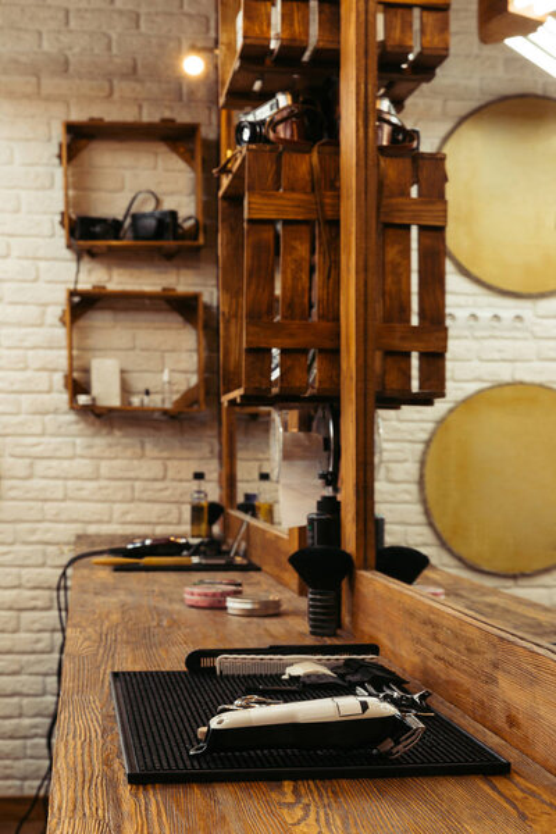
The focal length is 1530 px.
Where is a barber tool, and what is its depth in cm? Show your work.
Position in the image: (312, 726)
Opposite edges: (198, 731), (423, 726)
Size in the image = √((423 - 198)² + (731 - 726)²) = 225 px
True size ≈ 20.3 cm
Depth = focal length · true size / size in the image = 1530 · 20.3 / 225 = 138.0 cm
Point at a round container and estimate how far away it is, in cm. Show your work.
Position in the image: (253, 606)
Opposite edges: (227, 606), (281, 605)
Size in the image = √((281 - 227)² + (606 - 605)²) = 54 px
True size ≈ 7.3 cm
Depth = focal length · true size / size in the image = 1530 · 7.3 / 54 = 206.8 cm
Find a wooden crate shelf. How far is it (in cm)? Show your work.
Position in the image: (281, 274)
Opposite edges: (275, 399), (284, 149)
Size in the image = √((284 - 275)² + (399 - 149)²) = 250 px
True size ≈ 34.1 cm
Depth = focal length · true size / size in the image = 1530 · 34.1 / 250 = 208.7 cm
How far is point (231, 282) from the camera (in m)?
2.606
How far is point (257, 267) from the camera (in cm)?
210.1
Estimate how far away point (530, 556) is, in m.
1.413
